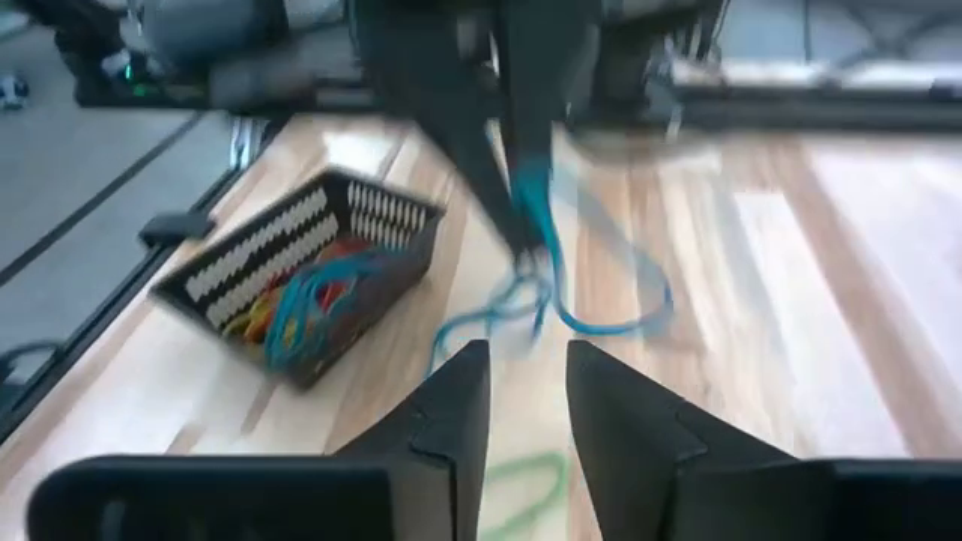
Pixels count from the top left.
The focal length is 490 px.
The forward offset of the black basket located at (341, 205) from the gripper's fingertips along the tool axis is 274 millimeters.
The horizontal offset in the image from the tool tip to the black basket is 121 millimeters to the left.
